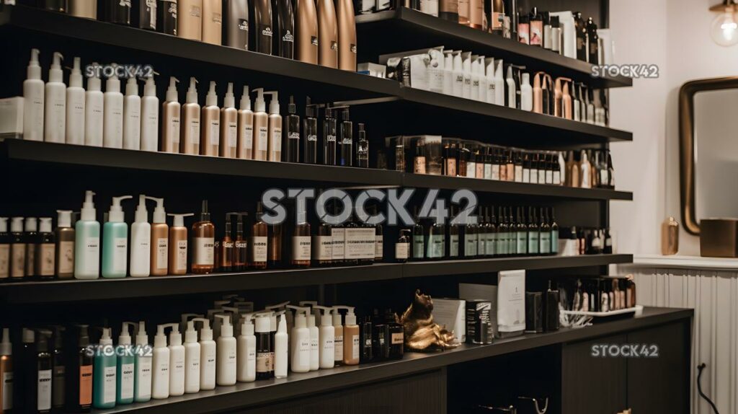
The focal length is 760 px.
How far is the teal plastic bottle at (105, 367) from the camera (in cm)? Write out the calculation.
Edge pixels: (106, 327), (104, 408)
Actual span ≈ 21.6 cm
Apparent span = sqrt((106 - 104)^2 + (408 - 327)^2) = 81 px
Depth = focal length * actual span / apparent span = 760 * 21.6 / 81 = 202.7 cm
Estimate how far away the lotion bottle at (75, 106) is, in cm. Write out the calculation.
Edge pixels: (75, 57), (75, 144)
Actual span ≈ 22.9 cm
Apparent span = 144 - 57 = 87 px
Depth = focal length * actual span / apparent span = 760 * 22.9 / 87 = 200.0 cm
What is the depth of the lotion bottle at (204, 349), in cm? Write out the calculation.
Edge pixels: (203, 318), (210, 390)
Actual span ≈ 21.6 cm
Apparent span = sqrt((210 - 203)^2 + (390 - 318)^2) = 72 px
Depth = focal length * actual span / apparent span = 760 * 21.6 / 72 = 228.0 cm
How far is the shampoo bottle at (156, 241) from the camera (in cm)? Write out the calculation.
Edge pixels: (156, 197), (161, 276)
Actual span ≈ 22.4 cm
Apparent span = sqrt((161 - 156)^2 + (276 - 197)^2) = 79 px
Depth = focal length * actual span / apparent span = 760 * 22.4 / 79 = 215.5 cm
